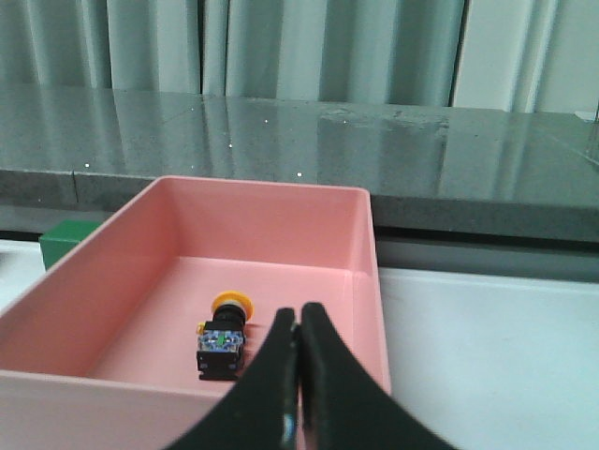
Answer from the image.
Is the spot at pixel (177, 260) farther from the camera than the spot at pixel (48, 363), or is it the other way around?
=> spot at pixel (177, 260)
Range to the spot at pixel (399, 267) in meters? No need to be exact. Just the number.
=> 0.57
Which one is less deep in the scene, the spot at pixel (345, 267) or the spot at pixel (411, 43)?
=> spot at pixel (345, 267)
